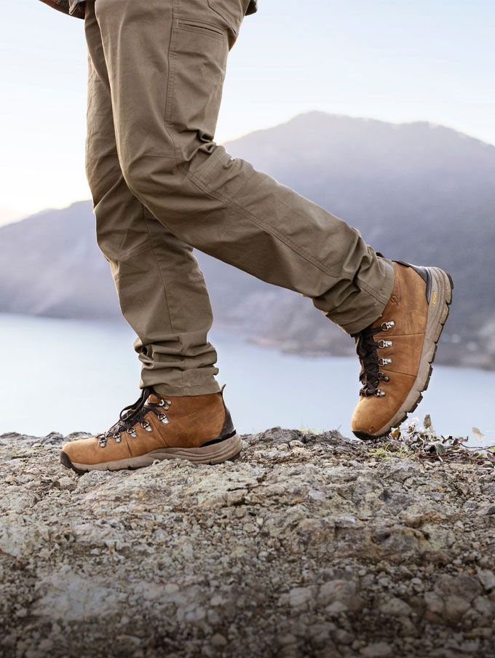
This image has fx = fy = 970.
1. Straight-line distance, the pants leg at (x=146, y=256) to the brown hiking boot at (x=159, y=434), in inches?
12.4 inches
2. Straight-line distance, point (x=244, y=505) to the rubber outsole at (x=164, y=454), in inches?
11.9 inches
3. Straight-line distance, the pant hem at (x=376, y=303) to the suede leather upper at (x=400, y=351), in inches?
3.8 inches
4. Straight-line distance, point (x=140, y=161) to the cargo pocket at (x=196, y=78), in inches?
6.2 inches
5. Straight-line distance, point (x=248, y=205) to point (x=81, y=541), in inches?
22.4 inches
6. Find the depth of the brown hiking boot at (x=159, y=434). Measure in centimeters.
170.3 centimeters
